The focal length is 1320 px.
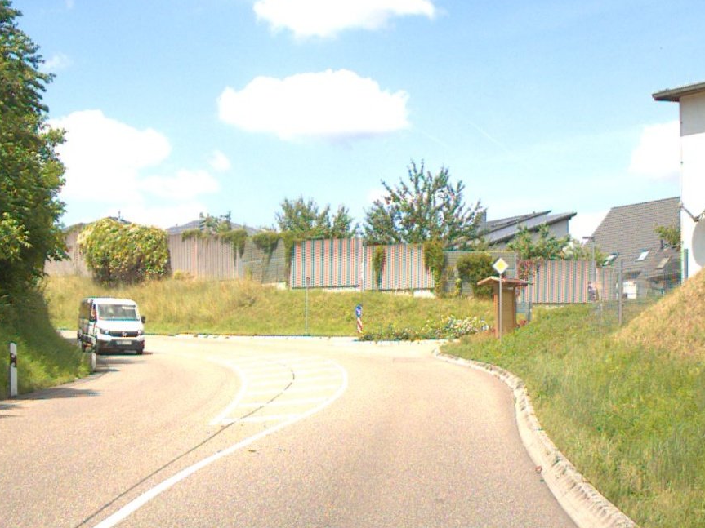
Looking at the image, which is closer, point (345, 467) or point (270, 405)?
point (345, 467)

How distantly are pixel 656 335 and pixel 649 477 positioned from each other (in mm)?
10905

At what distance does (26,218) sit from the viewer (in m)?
39.1

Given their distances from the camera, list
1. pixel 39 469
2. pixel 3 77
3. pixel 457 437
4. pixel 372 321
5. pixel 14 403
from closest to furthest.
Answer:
pixel 39 469 → pixel 457 437 → pixel 14 403 → pixel 3 77 → pixel 372 321

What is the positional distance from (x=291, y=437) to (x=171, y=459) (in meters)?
3.42

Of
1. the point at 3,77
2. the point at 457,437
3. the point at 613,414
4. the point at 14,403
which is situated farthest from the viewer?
the point at 3,77

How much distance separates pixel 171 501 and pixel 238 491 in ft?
3.06

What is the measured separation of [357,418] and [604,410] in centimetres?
574

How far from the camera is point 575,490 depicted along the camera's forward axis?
11.7 meters

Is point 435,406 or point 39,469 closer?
point 39,469

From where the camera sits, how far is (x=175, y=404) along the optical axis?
23.9 meters

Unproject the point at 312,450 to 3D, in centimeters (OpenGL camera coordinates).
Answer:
(-49, -215, -1594)

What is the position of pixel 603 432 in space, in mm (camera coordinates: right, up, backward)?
(2789, -1787, -14600)

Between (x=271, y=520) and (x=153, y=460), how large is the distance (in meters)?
4.32

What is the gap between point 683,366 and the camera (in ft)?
56.0

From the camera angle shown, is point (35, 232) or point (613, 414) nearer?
point (613, 414)

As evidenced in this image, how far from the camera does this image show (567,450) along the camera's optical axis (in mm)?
14539

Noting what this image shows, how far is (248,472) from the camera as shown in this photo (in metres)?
13.3

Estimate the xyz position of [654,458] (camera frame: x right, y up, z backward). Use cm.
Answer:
(258, -158, -1117)

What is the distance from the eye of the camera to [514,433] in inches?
727

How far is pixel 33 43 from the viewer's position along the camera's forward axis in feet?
148

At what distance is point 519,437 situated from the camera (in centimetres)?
1789

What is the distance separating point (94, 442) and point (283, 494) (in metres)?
5.23
